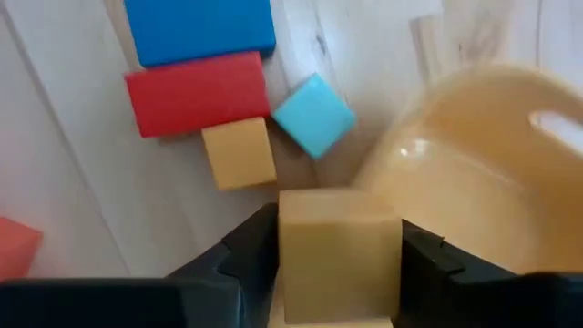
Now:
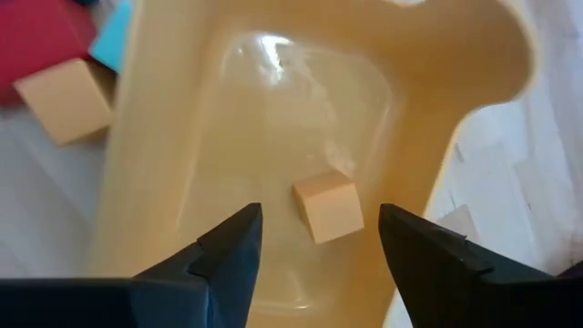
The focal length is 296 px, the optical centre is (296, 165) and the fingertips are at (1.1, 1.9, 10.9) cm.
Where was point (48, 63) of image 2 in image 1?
[236, 116]
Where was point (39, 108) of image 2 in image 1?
[214, 154]
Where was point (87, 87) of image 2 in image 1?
[263, 144]
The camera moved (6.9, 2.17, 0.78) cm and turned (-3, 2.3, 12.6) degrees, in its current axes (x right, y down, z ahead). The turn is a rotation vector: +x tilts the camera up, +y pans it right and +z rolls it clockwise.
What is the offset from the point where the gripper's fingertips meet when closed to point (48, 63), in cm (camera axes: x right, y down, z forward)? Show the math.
Same point in image 1: (236, 116)
Lens distortion: small
Without the rotation = (236, 116) rotated by (3, -2.3, -12.6) degrees = (212, 115)
Disparity in x = 212 − 48 = 164 px
Pixels from centre = 212 − 296 = -84 px
Depth = (focal length × move right − pixels from centre × move ahead) / disparity = (296 × 6.9 − (-84) × 0.78) / 164 = (2042.4 − (-65.52)) / 164 = 2107.92 / 164 = 12.9 cm
Right of the camera ≈ -11.0 cm
Down from the camera ≈ -4.5 cm
From the fingertips = (right, down, depth) − fingertips = (-11.0, -4.5, 12.9) − (1.1, 1.9, 10.9) = (-12.1, -6.4, 2.0) cm
Would the fingertips close on that exact spot? no
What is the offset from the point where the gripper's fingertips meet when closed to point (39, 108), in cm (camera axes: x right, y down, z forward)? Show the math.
Same point in image 1: (214, 154)
Lens distortion: small
Without the rotation = (214, 154) rotated by (3, -2.3, -12.6) degrees = (199, 158)
Disparity in x = 199 − 39 = 160 px
Pixels from centre = 199 − 296 = -97 px
Depth = (focal length × move right − pixels from centre × move ahead) / disparity = (296 × 6.9 − (-97) × 0.78) / 160 = (2042.4 − (-75.66)) / 160 = 2118.06 / 160 = 13.2 cm
Right of the camera ≈ -11.6 cm
Down from the camera ≈ -2.6 cm
From the fingertips = (right, down, depth) − fingertips = (-11.6, -2.6, 13.2) − (1.1, 1.9, 10.9) = (-12.7, -4.5, 2.3) cm
Would the fingertips close on that exact spot? no
